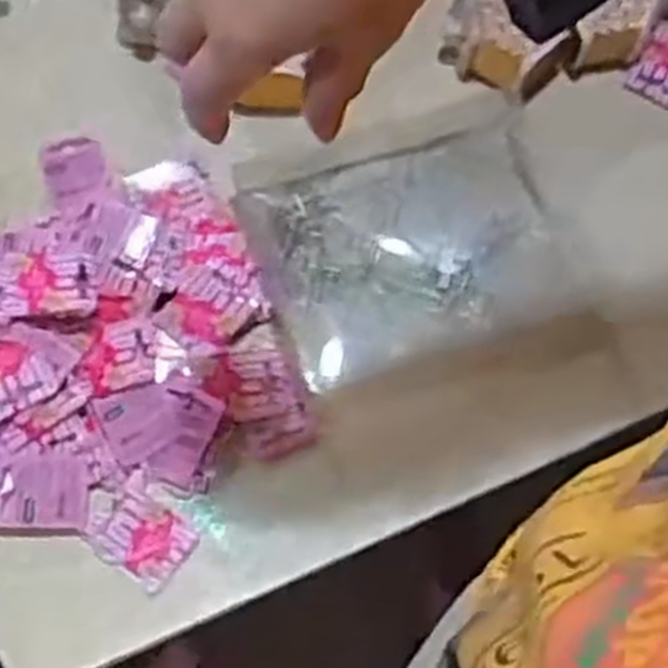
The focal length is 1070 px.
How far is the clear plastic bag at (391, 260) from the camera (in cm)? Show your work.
Opposite edges: (263, 276), (542, 197)
Physical size ≈ 20.0 cm
Apparent size = sqrt((542 - 263)^2 + (276 - 197)^2) = 290 px
Depth = focal length * physical size / apparent size = 1070 * 20.0 / 290 = 73.8 cm
